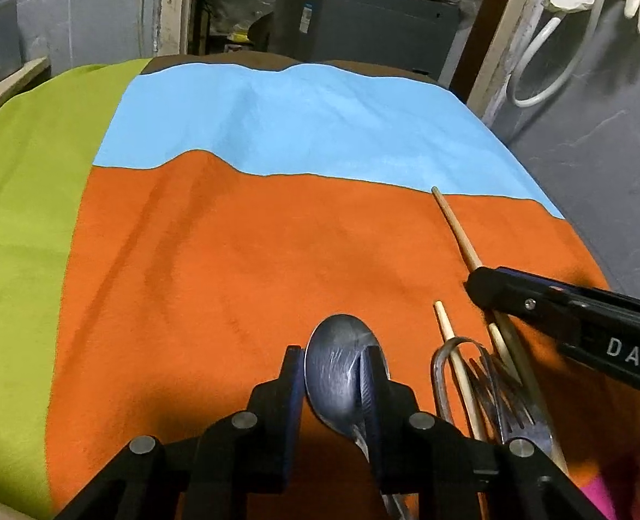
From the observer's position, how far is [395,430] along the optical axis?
0.247 feet

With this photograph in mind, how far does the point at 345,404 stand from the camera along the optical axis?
10.7 centimetres

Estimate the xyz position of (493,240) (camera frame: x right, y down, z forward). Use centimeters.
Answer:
(10.6, -1.3, 18.6)

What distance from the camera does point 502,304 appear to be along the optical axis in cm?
14.1

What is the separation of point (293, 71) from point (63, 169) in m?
0.212

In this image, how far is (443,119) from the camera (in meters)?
0.271

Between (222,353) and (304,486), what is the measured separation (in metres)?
0.054

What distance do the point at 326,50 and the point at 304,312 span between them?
95.3 centimetres

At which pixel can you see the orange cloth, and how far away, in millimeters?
[219,257], 135 millimeters

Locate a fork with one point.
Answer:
[519,410]

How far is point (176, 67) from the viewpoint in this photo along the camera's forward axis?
242 millimetres

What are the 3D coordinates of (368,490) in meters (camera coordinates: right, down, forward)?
(0.016, 0.077, 0.092)

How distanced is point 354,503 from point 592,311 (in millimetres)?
101

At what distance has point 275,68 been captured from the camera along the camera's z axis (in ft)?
0.914

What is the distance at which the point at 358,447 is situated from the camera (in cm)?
10.2

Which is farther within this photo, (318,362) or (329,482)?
(318,362)

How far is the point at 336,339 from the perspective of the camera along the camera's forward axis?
0.392ft

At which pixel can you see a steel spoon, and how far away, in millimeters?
(342, 372), 112 millimeters

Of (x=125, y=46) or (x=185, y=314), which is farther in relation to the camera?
(x=125, y=46)

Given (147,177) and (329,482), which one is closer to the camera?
(329,482)
